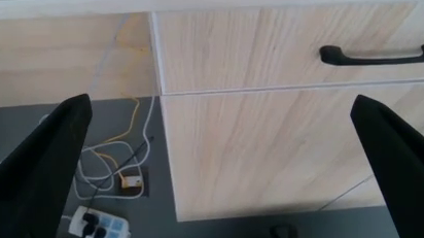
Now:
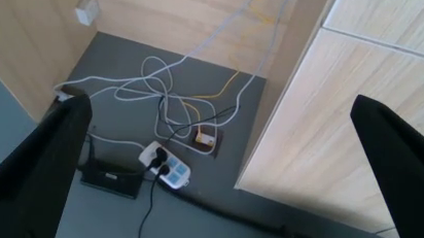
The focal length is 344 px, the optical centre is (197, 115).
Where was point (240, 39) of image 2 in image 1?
[128, 70]
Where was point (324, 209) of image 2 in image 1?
[267, 210]
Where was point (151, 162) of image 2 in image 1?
[84, 230]
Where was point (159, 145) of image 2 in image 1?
[85, 210]
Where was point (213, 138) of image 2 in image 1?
[139, 177]
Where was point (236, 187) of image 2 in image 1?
[179, 220]
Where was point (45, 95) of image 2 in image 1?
out of view
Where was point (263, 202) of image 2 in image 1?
[210, 223]
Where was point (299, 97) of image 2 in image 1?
[184, 149]
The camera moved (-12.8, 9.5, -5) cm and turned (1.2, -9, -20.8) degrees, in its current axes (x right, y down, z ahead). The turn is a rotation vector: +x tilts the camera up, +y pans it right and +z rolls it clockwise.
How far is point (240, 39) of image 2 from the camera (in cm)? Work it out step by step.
Match in image 1: (128, 70)
Lens distortion: small
Without the rotation = (128, 70) rotated by (-1.2, 9, 20.8) degrees = (201, 66)
Shift in x = 201 - 240 = -39 px
Pixels from centre = 201 - 197 = 4 px
Depth = (focal length · move right - pixels from centre · move ahead) / shift = (344 · (-12.8) - 4 · (-5)) / (-39) = (-4403.2 - (-20)) / (-39) = -4383.2 / (-39) = 112.4 cm
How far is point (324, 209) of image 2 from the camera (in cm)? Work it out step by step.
Match in image 1: (267, 210)
Lens distortion: small
Without the rotation = (267, 210) rotated by (-1.2, 9, 20.8) degrees = (283, 251)
Shift in y = 251 - 209 = 42 px
Pixels from centre = 251 - 115 = 136 px
Depth = (focal length · move down - pixels from centre · move ahead) / shift = (344 · 9.5 - 136 · (-5)) / 42 = (3268 - (-680)) / 42 = 3948 / 42 = 94.0 cm
